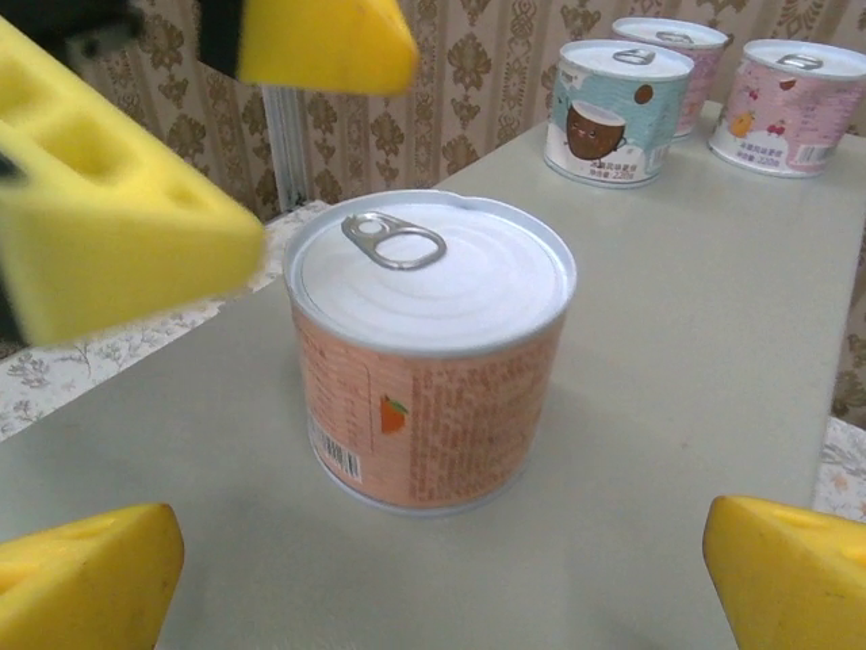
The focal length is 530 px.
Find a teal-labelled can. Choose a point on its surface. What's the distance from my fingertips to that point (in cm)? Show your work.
Where the fingertips would meet: at (443, 526), depth ≈ 9.3 cm
Teal-labelled can: at (617, 91), depth ≈ 27.8 cm
Forward = object depth − fingertip depth = 27.8 − 9.3 = 18.5 cm
Right of the fingertips ≈ 9.5 cm
Down from the fingertips ≈ -15.9 cm
Total distance = √(forward² + right² + down²) = √(18.5² + 9.5² + (-15.9)²) = 26.2 cm
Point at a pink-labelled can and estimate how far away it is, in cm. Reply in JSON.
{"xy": [799, 91], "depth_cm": 30.0}
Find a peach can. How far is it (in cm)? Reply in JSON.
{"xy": [430, 297], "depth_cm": 12.7}
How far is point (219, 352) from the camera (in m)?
0.193
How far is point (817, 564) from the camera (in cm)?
6.7
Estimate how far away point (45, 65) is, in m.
0.076
